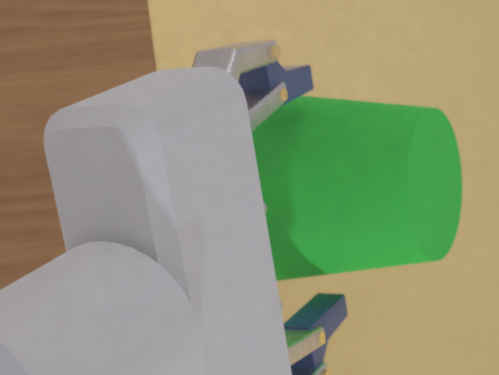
Pixel <178, 37> appears at a camera distance of 1.289 m.
Measured from the camera, the cup located at <357, 185> is 0.410 m away.
As far as I can tell, pixel <18, 101> is 0.536 m from the camera.
Of pixel <395, 133> and pixel <209, 86>, nearest the camera position is pixel <209, 86>.
Between pixel <308, 67> and pixel <339, 351>, the one that lies farther from the camera is pixel <339, 351>.
The z-distance from the camera to pixel <426, 218> is 0.419 m.
The Euclidean distance from pixel <395, 133> to the cup located at <357, 185> measures 0.023 m.
